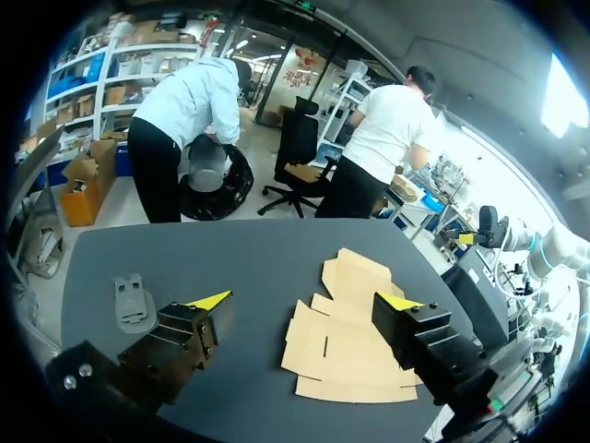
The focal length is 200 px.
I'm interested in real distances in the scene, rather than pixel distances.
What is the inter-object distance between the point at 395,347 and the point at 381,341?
0.37 meters

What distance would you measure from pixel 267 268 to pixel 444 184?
15.820 ft

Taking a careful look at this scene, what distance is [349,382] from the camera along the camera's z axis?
266 millimetres

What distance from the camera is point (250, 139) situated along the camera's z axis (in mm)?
3279

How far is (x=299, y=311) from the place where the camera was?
1.112 feet

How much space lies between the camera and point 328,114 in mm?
2661

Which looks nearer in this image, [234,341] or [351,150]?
[234,341]

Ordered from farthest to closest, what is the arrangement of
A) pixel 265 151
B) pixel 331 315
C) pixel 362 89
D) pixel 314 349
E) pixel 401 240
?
pixel 265 151 > pixel 362 89 > pixel 401 240 > pixel 331 315 > pixel 314 349

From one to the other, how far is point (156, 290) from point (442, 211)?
14.696 feet

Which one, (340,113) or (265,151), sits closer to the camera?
(340,113)

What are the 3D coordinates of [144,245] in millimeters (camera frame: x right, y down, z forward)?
(-337, 36, 309)

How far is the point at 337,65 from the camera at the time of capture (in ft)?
7.47

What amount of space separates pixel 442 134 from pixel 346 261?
497.8 centimetres

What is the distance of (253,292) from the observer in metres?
0.35

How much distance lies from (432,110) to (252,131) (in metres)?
4.12

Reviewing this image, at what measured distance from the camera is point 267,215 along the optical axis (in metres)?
1.81

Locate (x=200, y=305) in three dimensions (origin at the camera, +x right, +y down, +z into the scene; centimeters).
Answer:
(-5.1, 3.8, 8.2)

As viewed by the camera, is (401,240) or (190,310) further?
(401,240)

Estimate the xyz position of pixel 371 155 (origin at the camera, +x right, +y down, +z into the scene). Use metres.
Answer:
(0.394, -0.420, 1.026)

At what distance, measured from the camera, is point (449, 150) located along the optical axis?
133.67 inches

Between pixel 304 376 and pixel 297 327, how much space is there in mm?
93

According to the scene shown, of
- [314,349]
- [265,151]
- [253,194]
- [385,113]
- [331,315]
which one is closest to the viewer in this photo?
[314,349]

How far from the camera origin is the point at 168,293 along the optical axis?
27.0cm
